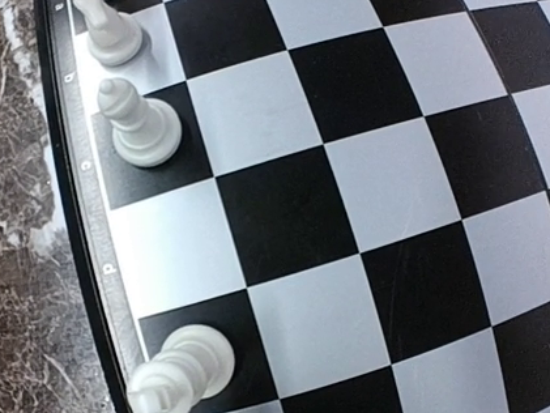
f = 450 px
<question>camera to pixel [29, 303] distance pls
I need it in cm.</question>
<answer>Around 13.3 centimeters.</answer>
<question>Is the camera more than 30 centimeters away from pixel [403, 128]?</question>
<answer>No.</answer>
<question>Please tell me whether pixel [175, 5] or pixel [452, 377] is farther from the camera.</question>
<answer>Pixel [175, 5].</answer>
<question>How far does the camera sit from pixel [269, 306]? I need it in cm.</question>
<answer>Around 11.6 centimeters.</answer>
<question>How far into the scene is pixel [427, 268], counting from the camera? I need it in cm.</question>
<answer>Around 11.8 centimeters.</answer>
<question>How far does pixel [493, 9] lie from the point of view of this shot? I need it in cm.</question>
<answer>Around 13.2 centimeters.</answer>
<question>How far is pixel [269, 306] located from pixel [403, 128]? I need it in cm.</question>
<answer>Around 6.2 centimeters.</answer>
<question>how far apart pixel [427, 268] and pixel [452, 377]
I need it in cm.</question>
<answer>Around 3.1 centimeters.</answer>
